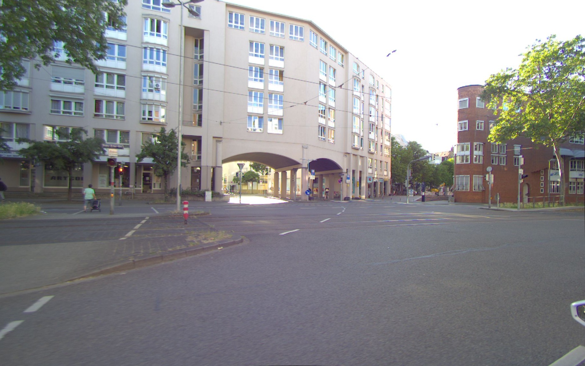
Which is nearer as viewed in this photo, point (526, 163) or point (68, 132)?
point (68, 132)

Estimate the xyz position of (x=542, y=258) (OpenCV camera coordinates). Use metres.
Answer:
(5.26, 1.49, 6.36)

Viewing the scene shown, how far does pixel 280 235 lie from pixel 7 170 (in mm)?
33094

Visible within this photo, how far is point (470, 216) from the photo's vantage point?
51.7 feet

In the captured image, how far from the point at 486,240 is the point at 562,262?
233cm

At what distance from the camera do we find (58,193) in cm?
2668

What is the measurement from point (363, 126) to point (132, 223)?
139 ft

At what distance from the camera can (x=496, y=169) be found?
158 ft

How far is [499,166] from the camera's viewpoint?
48286 millimetres

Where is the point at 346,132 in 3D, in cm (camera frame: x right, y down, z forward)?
(741, -727, 4319)

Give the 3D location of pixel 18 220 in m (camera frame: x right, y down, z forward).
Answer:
(-9.52, 1.18, 10.35)

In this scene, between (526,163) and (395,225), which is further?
(526,163)

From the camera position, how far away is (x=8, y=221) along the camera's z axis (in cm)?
1007

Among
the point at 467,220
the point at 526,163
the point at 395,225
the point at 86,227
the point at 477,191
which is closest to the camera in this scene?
the point at 86,227

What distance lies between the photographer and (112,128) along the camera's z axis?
95.8 feet

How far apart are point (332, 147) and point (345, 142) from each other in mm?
3089

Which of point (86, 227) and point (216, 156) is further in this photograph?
point (216, 156)

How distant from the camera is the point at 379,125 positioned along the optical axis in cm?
5329

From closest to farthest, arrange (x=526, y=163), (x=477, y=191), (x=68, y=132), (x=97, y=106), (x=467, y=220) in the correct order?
(x=467, y=220) → (x=68, y=132) → (x=97, y=106) → (x=477, y=191) → (x=526, y=163)

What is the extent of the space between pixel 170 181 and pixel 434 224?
26072 mm

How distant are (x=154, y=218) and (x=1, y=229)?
4245 mm

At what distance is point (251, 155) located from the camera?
41.7 metres

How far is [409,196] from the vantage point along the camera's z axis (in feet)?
156
